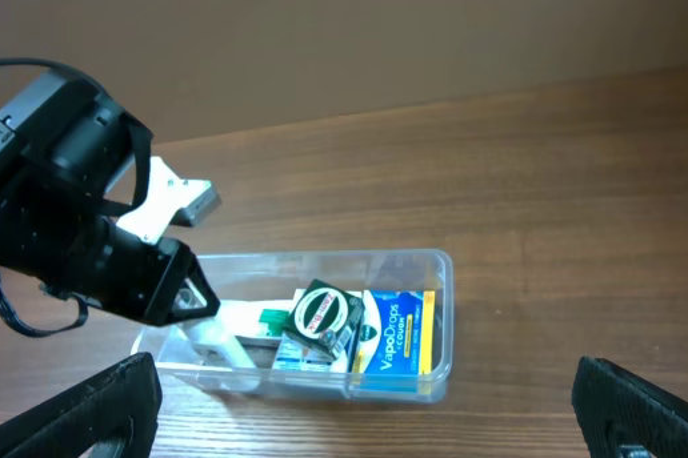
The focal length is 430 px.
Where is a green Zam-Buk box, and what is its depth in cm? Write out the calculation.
Location: (323, 320)
Opposite edges: (310, 347), (339, 289)
Size in pixels = √((339 - 310)² + (347 - 289)²) = 65 px
True size ≈ 6.5 cm
Depth = focal length · true size / size in pixels = 430 · 6.5 / 65 = 43.0 cm
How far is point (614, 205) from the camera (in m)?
0.53
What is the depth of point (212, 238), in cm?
64.1
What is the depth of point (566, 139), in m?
0.62
